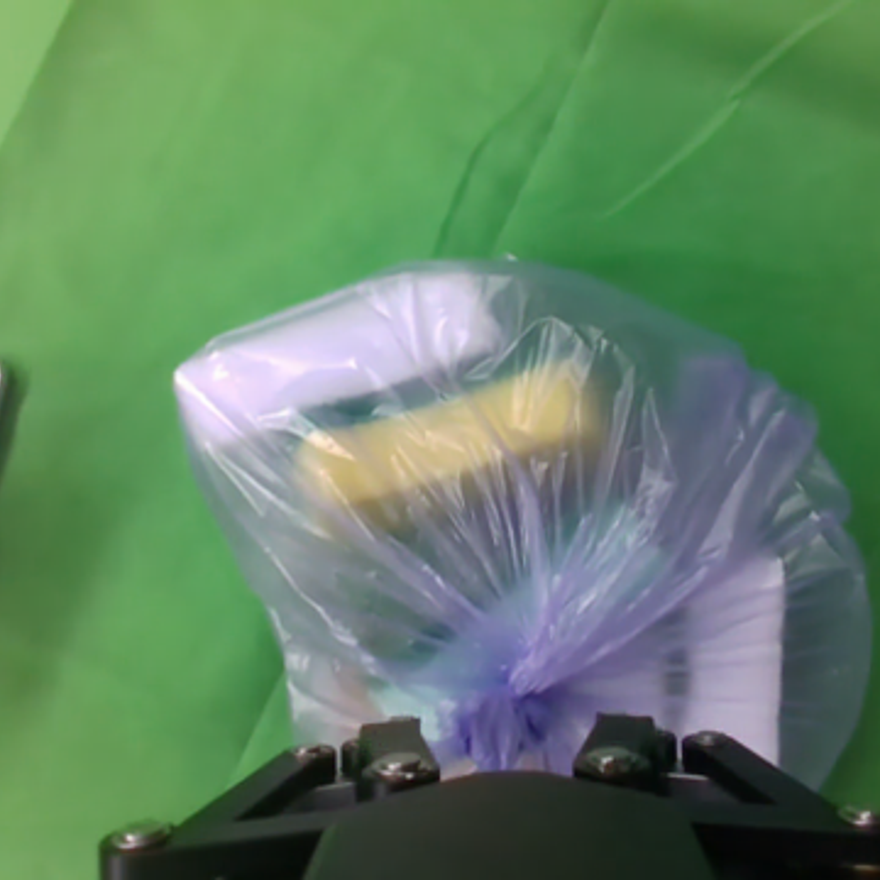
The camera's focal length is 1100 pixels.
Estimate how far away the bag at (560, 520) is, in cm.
34.4
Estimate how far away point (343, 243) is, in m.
0.420
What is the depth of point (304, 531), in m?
0.321
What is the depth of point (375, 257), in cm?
42.0
